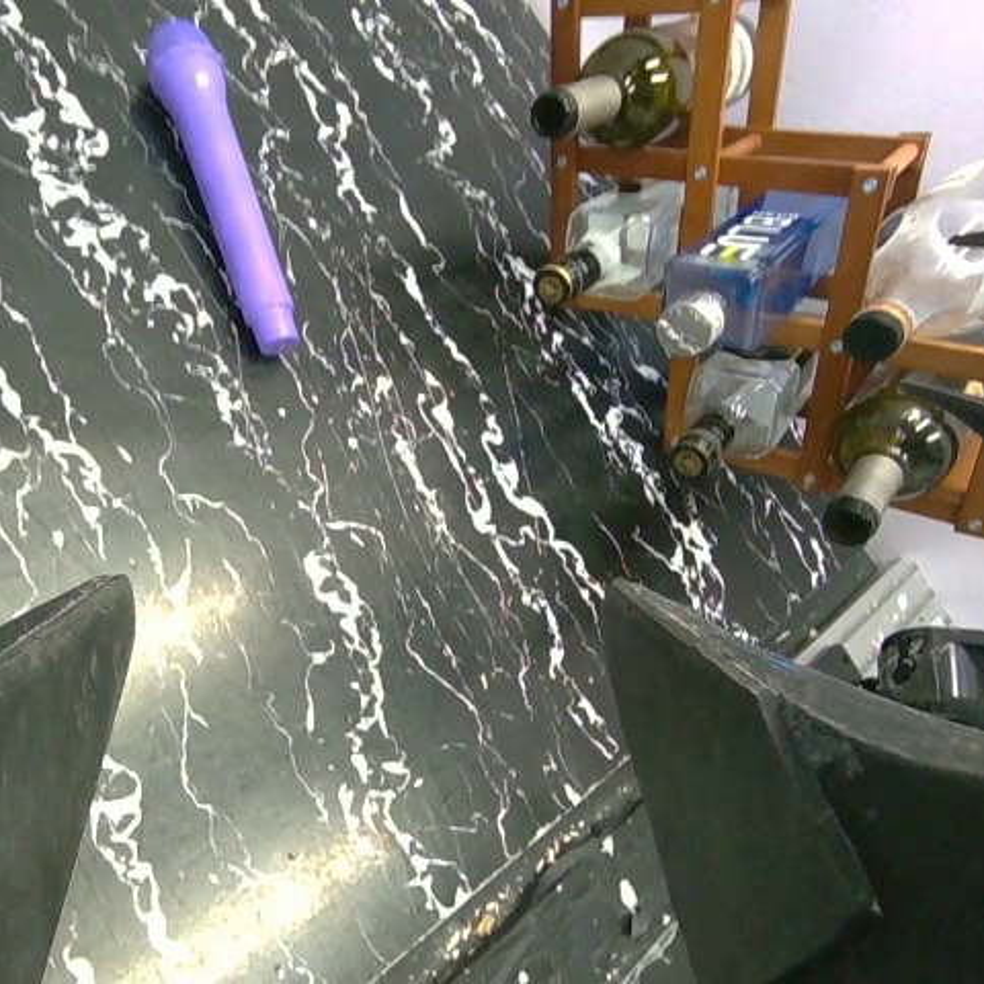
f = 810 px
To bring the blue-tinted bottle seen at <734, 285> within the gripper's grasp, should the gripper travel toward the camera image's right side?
Yes
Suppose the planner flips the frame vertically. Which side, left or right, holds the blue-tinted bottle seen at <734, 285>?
Right
